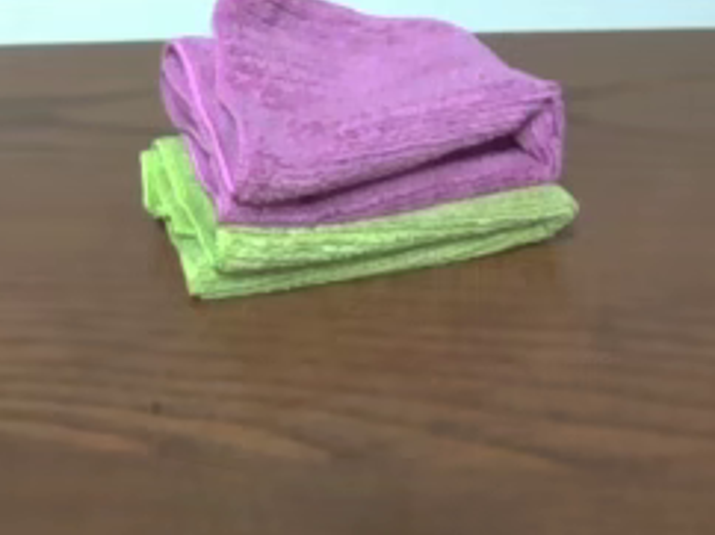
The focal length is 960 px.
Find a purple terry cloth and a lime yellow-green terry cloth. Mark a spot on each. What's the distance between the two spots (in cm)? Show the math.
Purple terry cloth: pixel (356, 116), depth ≈ 36.9 cm
Lime yellow-green terry cloth: pixel (246, 258), depth ≈ 37.0 cm
Offset in the image plane ≈ 6.9 cm
Depth offset = 37.0 - 36.9 = 0.1 cm
Distance = √(offset in the image plane² + depth offset²) = √(6.9² + 0.1²) = 6.9 cm
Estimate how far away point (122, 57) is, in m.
0.600
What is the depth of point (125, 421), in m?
0.339
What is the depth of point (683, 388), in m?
0.327
